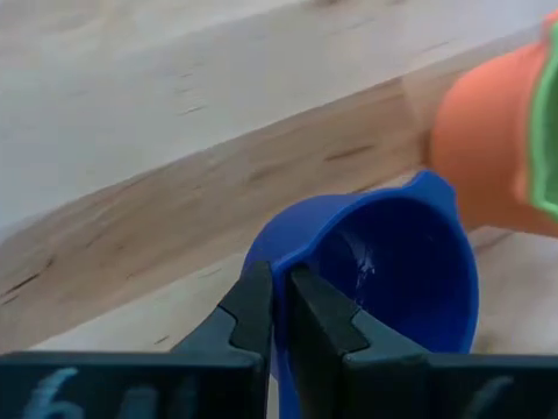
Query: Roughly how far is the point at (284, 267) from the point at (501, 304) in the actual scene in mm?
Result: 176 mm.
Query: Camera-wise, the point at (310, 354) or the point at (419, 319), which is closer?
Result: The point at (310, 354).
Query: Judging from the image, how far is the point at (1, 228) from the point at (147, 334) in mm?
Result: 66 mm.
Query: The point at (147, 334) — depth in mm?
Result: 146 mm.
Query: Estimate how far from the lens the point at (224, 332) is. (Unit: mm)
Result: 64 mm.
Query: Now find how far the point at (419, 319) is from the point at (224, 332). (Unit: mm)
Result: 100 mm.
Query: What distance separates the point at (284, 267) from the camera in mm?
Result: 98 mm.
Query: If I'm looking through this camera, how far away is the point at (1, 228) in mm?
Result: 124 mm.
